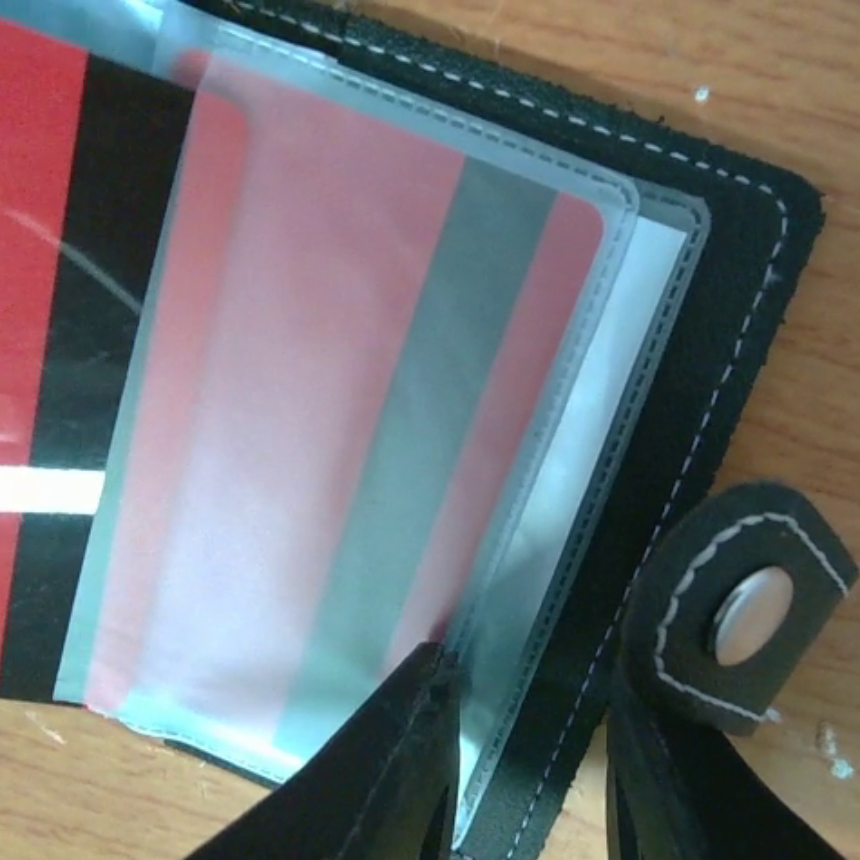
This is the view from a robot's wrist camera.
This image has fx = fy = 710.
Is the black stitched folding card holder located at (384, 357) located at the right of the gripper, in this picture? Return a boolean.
false
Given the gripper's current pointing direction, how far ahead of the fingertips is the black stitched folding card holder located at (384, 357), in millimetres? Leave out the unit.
11
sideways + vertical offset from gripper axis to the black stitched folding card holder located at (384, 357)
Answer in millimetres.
left by 19, then up by 41
